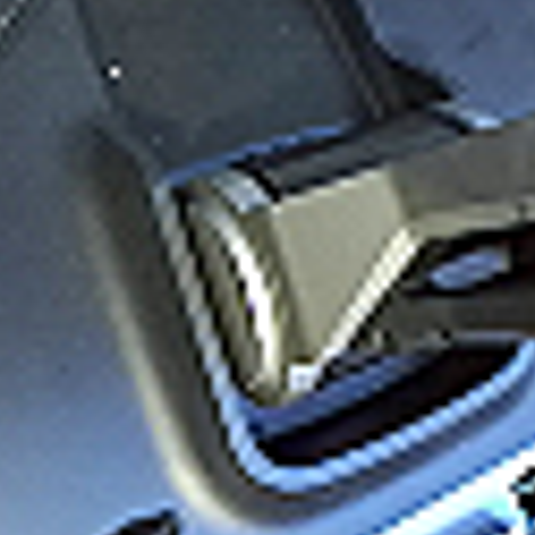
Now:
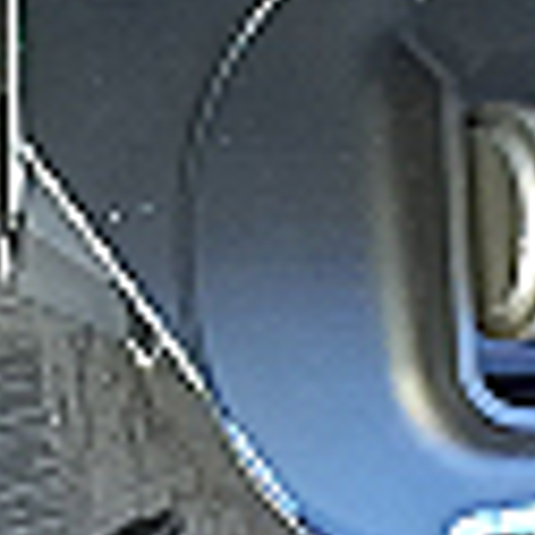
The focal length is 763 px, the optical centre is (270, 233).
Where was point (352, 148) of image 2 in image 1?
[74, 252]
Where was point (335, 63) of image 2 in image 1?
[34, 168]
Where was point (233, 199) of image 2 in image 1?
out of view
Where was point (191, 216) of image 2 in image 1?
out of view
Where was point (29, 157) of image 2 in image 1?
out of view
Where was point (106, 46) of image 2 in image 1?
out of view
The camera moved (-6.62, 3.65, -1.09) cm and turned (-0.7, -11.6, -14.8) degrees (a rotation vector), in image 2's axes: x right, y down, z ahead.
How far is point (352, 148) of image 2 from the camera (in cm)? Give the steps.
Same point in image 1: (74, 252)
Lens distortion: small
Without the rotation = (74, 252) rotated by (0.7, 11.6, 14.8) degrees = (234, 213)
Disparity in x = 234 - 352 = -118 px
Pixels from centre = 234 - 270 = -36 px
Depth = (focal length * move right - pixels from centre * move ahead) / disparity = (763 * (-6.62) - (-36) * (-1.09)) / (-118) = (-5051.06 - 39.24) / (-118) = -5090.3 / (-118) = 43.1 cm
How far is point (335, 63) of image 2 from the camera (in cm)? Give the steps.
Same point in image 1: (34, 168)
Lens distortion: small
Without the rotation = (34, 168) rotated by (0.7, 11.6, 14.8) degrees = (218, 125)
Disparity in x = 218 - 335 = -117 px
Pixels from centre = 218 - 270 = -52 px
Depth = (focal length * move right - pixels from centre * move ahead) / disparity = (763 * (-6.62) - (-52) * (-1.09)) / (-117) = (-5051.06 - 56.68) / (-117) = -5107.74 / (-117) = 43.7 cm
